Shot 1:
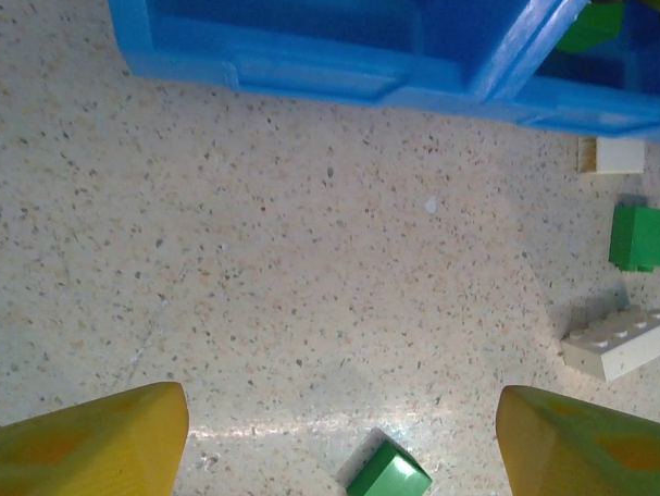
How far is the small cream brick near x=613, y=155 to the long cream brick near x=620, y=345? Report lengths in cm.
Roughly 11.8 centimeters.

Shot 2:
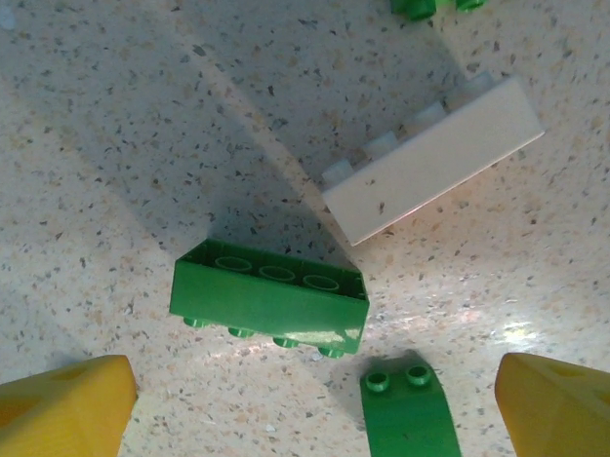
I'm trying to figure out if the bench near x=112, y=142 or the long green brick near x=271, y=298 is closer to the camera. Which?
That's the long green brick.

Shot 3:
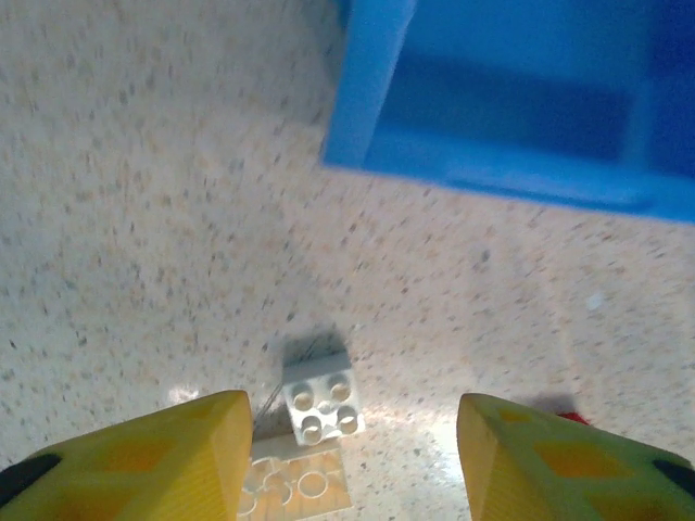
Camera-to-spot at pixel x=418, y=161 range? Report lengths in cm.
About 13.1 centimeters from the camera.

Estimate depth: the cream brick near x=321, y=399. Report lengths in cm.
Looks like 18.1 centimeters.

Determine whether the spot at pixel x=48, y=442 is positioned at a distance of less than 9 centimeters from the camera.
Nope.

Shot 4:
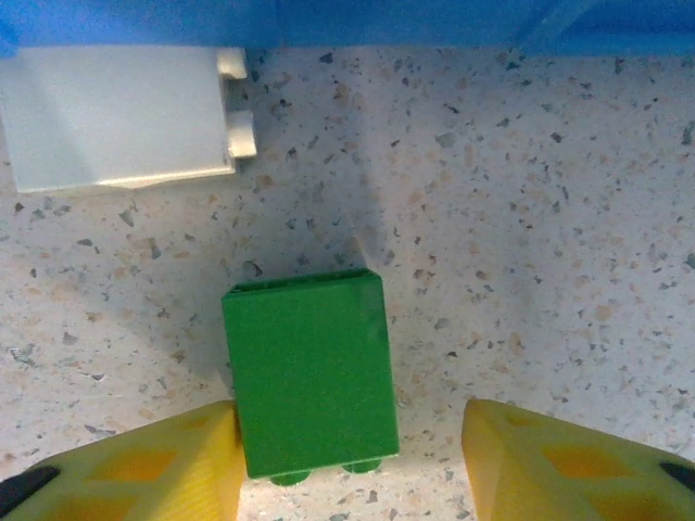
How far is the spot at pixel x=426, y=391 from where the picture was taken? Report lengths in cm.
It's 10.3 centimeters away.

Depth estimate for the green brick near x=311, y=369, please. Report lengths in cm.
Looks like 8.4 centimeters.

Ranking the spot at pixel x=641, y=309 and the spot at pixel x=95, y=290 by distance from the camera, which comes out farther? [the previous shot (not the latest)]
Looks like the spot at pixel x=641, y=309.

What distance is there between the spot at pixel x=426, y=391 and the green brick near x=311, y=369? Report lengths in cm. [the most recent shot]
That's roughly 3.4 centimeters.

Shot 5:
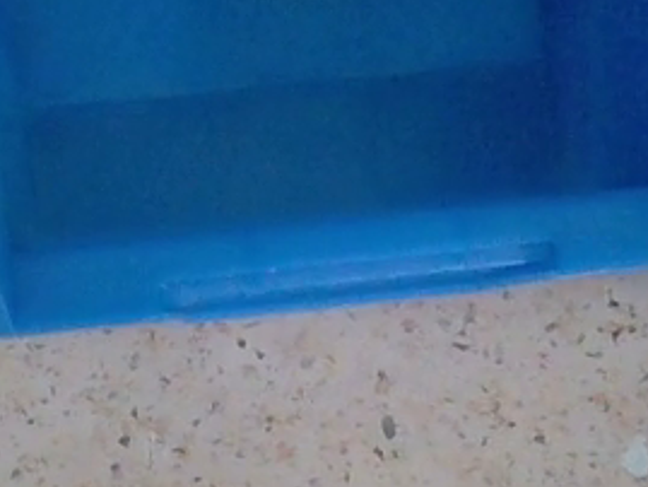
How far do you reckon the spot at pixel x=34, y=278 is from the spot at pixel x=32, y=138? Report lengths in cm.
Somewhere around 6.6 centimeters.

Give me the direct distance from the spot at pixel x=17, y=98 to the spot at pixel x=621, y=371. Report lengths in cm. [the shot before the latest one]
~14.5 centimeters

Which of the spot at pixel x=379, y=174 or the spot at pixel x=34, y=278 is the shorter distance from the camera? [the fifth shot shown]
The closer one is the spot at pixel x=34, y=278.

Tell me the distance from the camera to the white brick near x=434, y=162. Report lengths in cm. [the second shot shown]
The depth is 11.0 centimeters.

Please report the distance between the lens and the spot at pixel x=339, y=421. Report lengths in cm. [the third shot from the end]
18.1 centimeters.

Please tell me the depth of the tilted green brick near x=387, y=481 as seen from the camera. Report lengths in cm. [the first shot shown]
Roughly 23.5 centimeters.

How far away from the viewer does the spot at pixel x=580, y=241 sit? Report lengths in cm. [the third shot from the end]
Around 20.3 centimeters.

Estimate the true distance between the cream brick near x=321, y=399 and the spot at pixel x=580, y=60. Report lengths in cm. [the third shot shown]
They're about 18.5 centimeters apart.

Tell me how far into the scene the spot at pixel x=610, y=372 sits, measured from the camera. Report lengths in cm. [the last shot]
I'd estimate 24.2 centimeters.

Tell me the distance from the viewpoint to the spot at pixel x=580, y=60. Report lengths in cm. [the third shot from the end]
Roughly 18.2 centimeters from the viewpoint.

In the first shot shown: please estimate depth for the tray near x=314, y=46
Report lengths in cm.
Depth: 16.8 centimeters.

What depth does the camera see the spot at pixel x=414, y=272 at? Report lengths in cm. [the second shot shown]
Depth: 14.9 centimeters.

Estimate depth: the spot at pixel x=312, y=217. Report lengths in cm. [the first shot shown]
About 23.0 centimeters.

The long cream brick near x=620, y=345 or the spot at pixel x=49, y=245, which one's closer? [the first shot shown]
The spot at pixel x=49, y=245 is closest.

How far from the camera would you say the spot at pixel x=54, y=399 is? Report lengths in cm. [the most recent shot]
The camera is 21.6 centimeters from the spot at pixel x=54, y=399.

